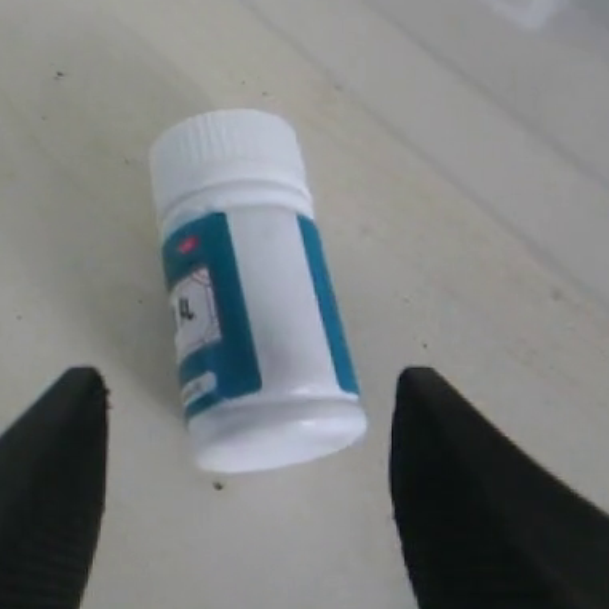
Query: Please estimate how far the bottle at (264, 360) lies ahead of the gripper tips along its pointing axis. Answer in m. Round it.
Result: Estimated 0.03 m.
